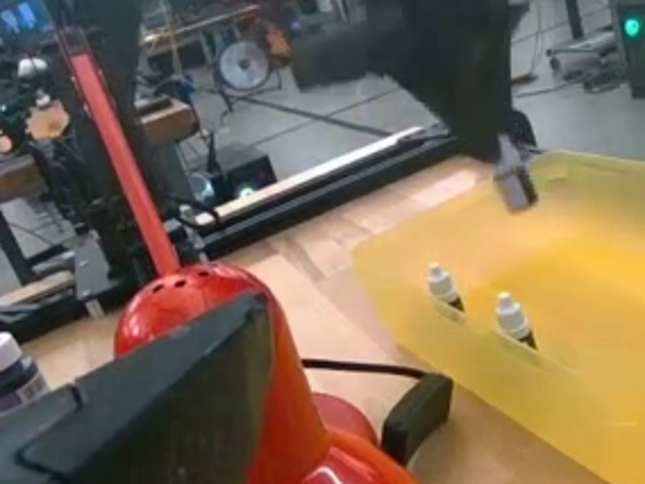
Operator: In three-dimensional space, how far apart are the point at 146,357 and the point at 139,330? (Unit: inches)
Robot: ~6.5 in
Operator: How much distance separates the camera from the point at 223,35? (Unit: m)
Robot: Roughly 4.200 m from the viewpoint.
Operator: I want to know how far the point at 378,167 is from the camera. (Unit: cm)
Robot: That's 84.1 cm.
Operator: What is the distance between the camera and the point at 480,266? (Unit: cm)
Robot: Estimated at 52.6 cm.
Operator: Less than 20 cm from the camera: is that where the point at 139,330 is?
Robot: no
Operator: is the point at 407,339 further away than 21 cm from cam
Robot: yes
